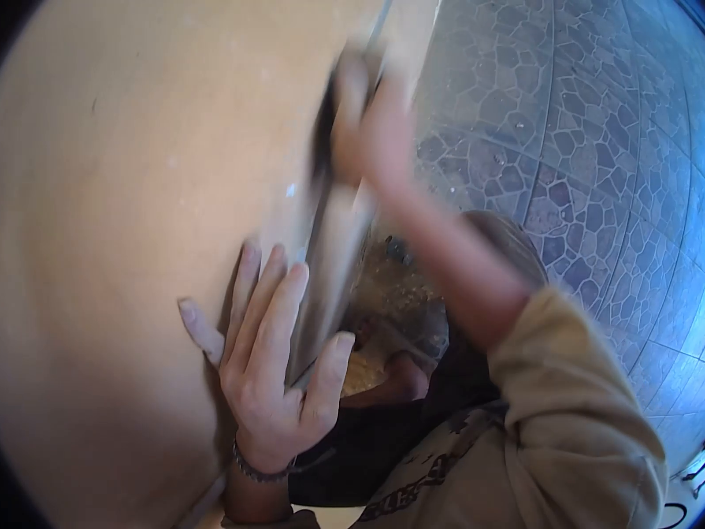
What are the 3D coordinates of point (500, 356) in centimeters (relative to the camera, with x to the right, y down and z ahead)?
(13.4, 8.5, 21.1)

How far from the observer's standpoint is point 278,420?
0.452ft

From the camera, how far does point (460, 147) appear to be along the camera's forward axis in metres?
0.487

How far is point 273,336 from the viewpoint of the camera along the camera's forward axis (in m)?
0.139

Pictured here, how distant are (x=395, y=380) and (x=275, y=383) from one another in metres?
0.460

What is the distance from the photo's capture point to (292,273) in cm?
15.2

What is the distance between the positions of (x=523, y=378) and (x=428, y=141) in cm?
48.0

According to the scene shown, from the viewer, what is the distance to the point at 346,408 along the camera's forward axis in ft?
1.187

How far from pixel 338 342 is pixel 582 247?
23.60 inches

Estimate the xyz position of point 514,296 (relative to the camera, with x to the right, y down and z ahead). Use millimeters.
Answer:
(143, 29, 210)

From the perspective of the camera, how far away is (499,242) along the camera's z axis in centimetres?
34.9

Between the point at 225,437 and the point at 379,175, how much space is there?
0.275m

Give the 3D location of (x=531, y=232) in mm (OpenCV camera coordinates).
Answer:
(372, -65, 474)

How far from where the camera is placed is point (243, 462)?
0.163 metres

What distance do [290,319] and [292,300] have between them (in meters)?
0.011

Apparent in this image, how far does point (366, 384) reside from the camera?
25.96 inches

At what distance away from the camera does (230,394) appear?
14.1cm
